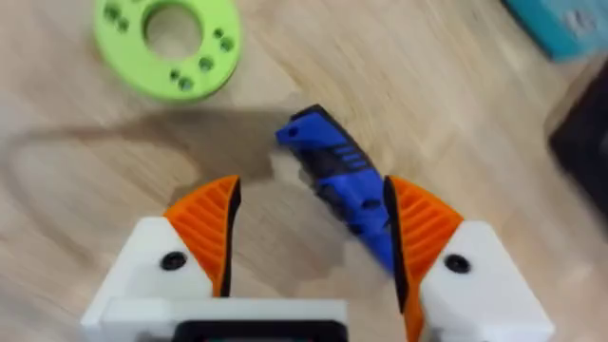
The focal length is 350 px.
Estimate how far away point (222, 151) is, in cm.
26.3
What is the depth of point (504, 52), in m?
0.351
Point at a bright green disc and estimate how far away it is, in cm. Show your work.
Location: (184, 80)
Endpoints: (101, 50), (239, 50)
Apparent span = 239 - 101 = 138 px
True span: about 8.3 cm
Distance from the camera = focal length * true span / apparent span = 350 * 8.3 / 138 = 21.1 cm
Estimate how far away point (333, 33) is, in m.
0.281
